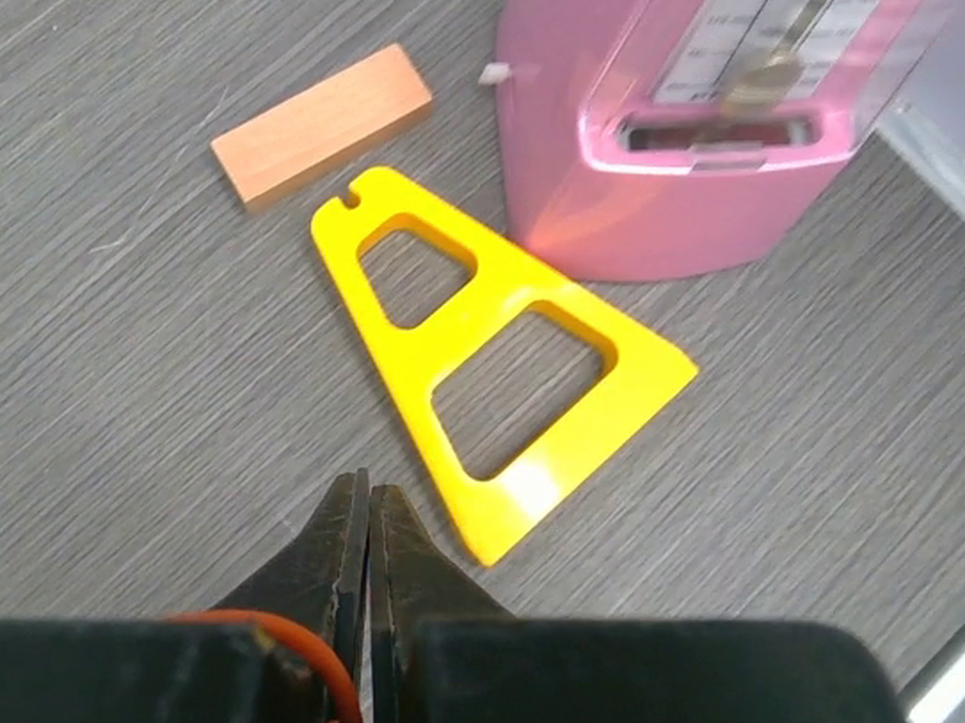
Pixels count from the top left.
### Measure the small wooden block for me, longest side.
7.6 centimetres

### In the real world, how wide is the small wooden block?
2.8 centimetres

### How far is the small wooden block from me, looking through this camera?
26.2 centimetres

